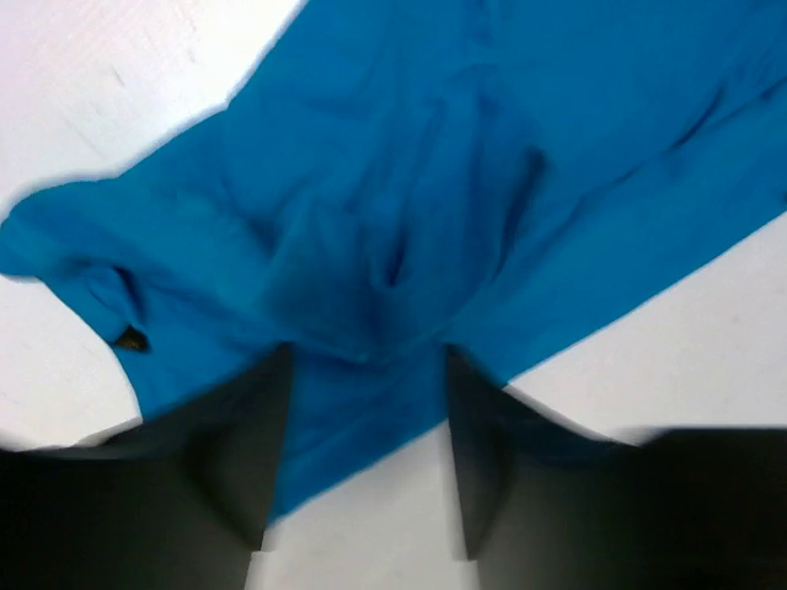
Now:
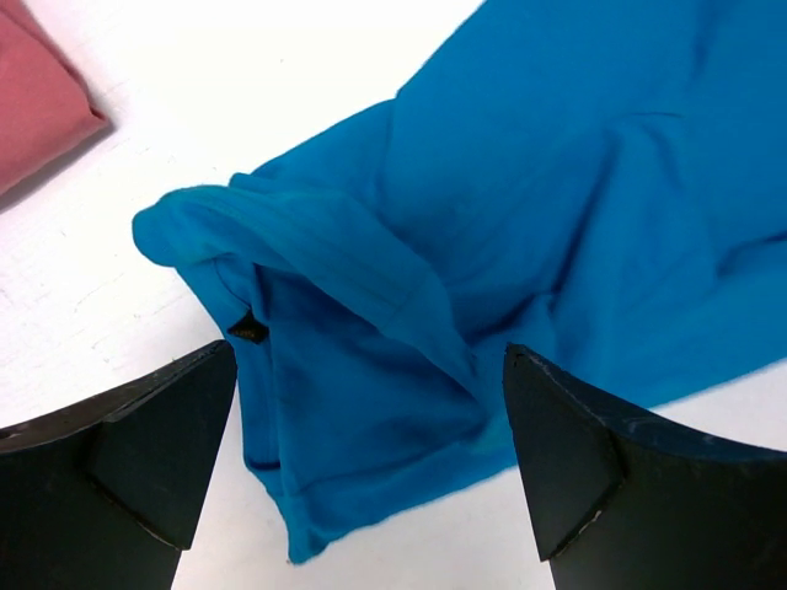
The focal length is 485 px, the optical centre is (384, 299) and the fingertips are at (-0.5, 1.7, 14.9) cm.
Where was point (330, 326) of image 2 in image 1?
[207, 325]
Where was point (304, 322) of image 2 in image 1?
[181, 324]
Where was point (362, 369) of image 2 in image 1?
[246, 363]
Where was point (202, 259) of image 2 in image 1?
[67, 273]
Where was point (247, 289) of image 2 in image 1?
[117, 298]
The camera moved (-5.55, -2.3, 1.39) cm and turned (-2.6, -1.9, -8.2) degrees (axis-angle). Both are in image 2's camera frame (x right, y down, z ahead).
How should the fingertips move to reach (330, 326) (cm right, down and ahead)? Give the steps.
Match in image 1: (207, 325)
Lens distortion: small
Without the rotation = (207, 325) rotated by (2.6, 1.9, 8.2) degrees = (225, 279)
Disparity in x = 225 - 330 = -105 px
Pixels from centre = 225 - 384 = -159 px
Depth = (focal length * move right - pixels from centre * move ahead) / disparity = (485 * (-5.55) - (-159) * 1.39) / (-105) = (-2691.75 - (-221.01)) / (-105) = -2470.74 / (-105) = 23.5 cm
Right of the camera = (x - centre x) * depth / focal length = (330 - 384) * 23.5 / 485 = -2.6 cm
Down from the camera = (y - centre y) * depth / focal length = (326 - 299) * 23.5 / 485 = 1.3 cm
From the fingertips = (right, down, depth) - fingertips = (-2.6, 1.3, 23.5) - (-0.5, 1.7, 14.9) = (-2.1, -0.4, 8.6) cm
Between the fingers? no
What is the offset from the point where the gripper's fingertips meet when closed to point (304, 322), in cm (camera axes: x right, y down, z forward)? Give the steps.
Match in image 1: (181, 324)
Lens distortion: small
Without the rotation = (181, 324) rotated by (2.6, 1.9, 8.2) degrees = (200, 274)
Disparity in x = 200 - 304 = -104 px
Pixels from centre = 200 - 384 = -184 px
Depth = (focal length * move right - pixels from centre * move ahead) / disparity = (485 * (-5.55) - (-184) * 1.39) / (-104) = (-2691.75 - (-255.76)) / (-104) = -2435.99 / (-104) = 23.4 cm
Right of the camera = (x - centre x) * depth / focal length = (304 - 384) * 23.4 / 485 = -3.9 cm
Down from the camera = (y - centre y) * depth / focal length = (322 - 299) * 23.4 / 485 = 1.1 cm
From the fingertips = (right, down, depth) - fingertips = (-3.9, 1.1, 23.4) - (-0.5, 1.7, 14.9) = (-3.4, -0.6, 8.5) cm
Between the fingers? no
